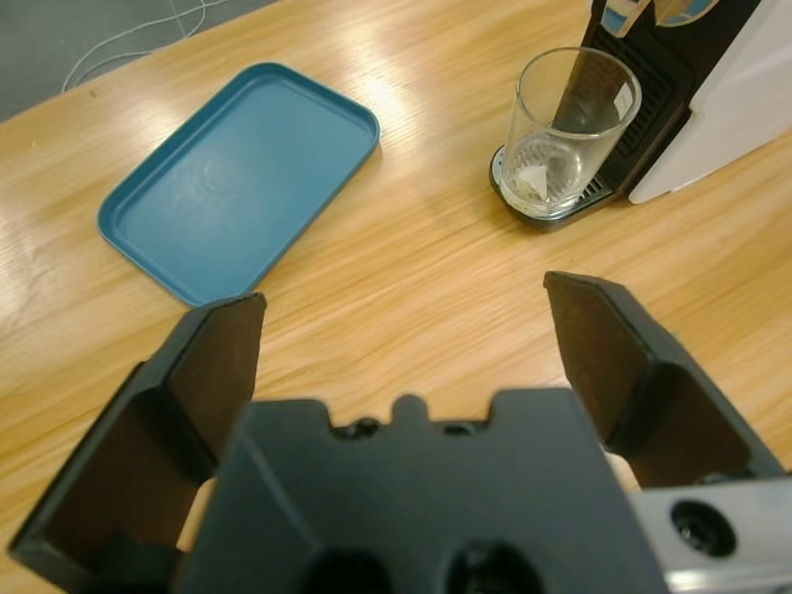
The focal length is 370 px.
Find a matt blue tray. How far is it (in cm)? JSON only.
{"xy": [243, 181], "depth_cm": 33.8}
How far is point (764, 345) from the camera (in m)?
0.272
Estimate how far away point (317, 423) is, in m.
0.054
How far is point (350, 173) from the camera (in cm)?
33.0
